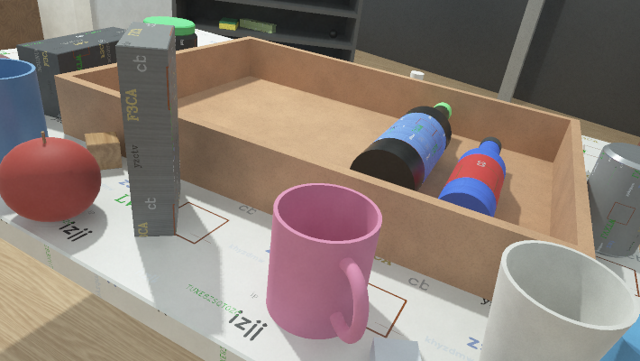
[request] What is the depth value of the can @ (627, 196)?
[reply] approximately 0.442 m
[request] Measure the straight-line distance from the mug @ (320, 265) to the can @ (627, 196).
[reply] approximately 0.348 m
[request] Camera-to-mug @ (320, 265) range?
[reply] approximately 0.300 m
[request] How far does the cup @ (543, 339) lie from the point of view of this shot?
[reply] approximately 0.256 m
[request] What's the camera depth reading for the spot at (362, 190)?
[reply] approximately 0.410 m
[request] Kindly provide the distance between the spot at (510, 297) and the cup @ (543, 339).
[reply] approximately 0.029 m
